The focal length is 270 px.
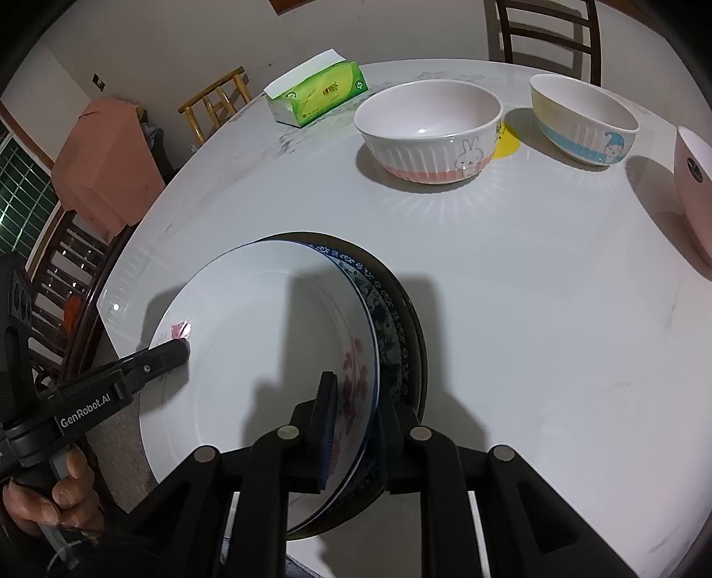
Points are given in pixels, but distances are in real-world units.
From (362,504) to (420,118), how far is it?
0.29 metres

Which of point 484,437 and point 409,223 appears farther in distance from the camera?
point 409,223

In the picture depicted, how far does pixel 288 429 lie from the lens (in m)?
0.08

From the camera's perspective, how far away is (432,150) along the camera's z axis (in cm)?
14.3

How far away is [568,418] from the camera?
0.10 m

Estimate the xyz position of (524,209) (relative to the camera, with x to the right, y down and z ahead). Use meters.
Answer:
(0.127, -0.072, 0.162)

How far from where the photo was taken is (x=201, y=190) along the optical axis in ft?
1.18

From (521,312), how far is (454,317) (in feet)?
0.14

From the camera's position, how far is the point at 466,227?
0.564ft

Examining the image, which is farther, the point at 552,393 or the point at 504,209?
the point at 504,209

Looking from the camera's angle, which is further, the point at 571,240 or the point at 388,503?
the point at 571,240

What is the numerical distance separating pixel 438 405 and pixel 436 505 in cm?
9.0

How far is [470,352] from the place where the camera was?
139 mm

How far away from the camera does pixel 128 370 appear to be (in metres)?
0.12

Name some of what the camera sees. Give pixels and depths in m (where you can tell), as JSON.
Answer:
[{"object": "yellow-and-blue bowl", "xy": [583, 118]}, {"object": "white-and-pink rabbit bowl", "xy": [430, 131]}, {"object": "pink bowl", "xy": [694, 187]}, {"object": "yellow sticker", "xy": [507, 140], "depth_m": 0.195}]

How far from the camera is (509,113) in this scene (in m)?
0.21

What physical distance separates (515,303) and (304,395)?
131mm

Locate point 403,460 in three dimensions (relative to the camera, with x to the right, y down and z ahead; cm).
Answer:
(1.5, 4.4, 6.9)
